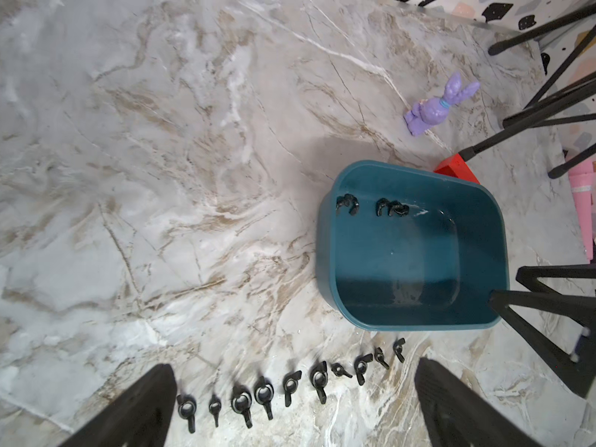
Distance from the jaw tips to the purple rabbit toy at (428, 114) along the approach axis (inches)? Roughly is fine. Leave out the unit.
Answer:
12
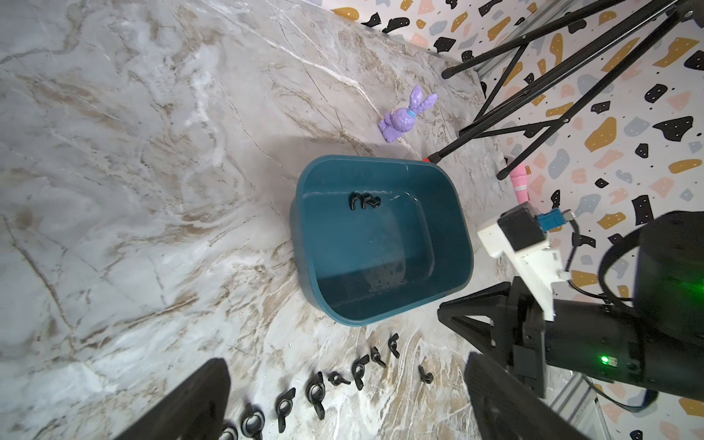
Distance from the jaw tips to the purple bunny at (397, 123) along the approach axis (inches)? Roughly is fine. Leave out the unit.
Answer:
13
